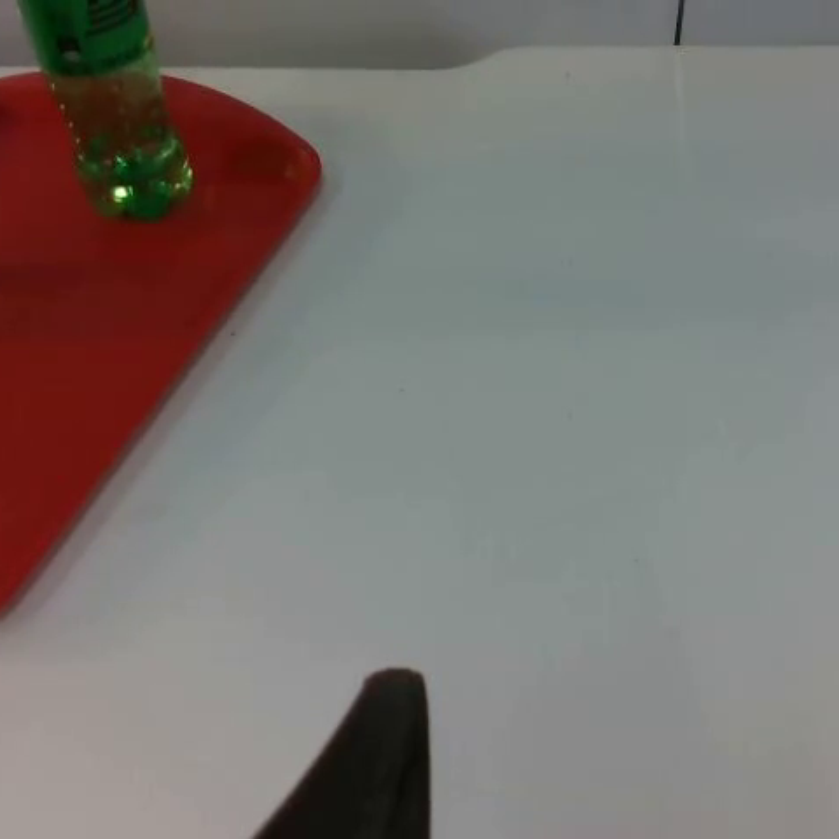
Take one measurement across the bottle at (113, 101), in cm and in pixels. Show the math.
Physical size ~ 5.4 cm
Opposite edges: (63, 116), (162, 87)
Size in pixels = sqrt((162 - 63)**2 + (116 - 87)**2) = 103 px
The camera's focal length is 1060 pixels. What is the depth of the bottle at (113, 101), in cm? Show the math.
Distance = focal length * physical size / size in pixels = 1060 * 5.4 / 103 = 55.6 cm
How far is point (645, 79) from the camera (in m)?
0.703
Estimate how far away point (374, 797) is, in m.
0.085
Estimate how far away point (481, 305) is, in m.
0.570
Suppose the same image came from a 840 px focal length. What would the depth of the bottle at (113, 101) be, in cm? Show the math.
Distance = focal length * physical size / size in pixels = 840 * 5.4 / 103 = 44.0 cm
